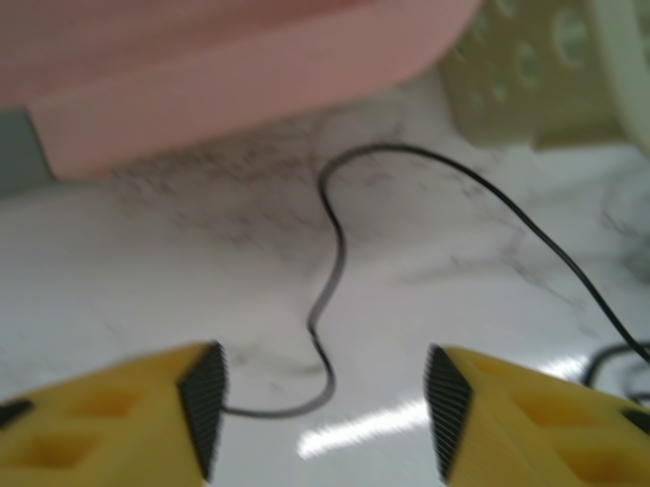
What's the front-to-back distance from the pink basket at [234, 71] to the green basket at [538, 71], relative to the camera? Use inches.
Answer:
0.8
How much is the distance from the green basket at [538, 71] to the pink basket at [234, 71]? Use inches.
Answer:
2.2
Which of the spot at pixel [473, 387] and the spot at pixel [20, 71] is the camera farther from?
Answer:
spot at pixel [20, 71]
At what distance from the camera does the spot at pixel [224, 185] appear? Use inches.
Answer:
5.3
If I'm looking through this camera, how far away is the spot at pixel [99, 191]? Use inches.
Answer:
5.3
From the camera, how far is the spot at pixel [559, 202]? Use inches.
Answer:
5.4
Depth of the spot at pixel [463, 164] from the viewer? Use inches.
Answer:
5.3
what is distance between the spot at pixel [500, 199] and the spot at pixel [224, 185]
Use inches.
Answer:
3.7
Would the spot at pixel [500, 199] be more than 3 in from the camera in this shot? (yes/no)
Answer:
Yes.
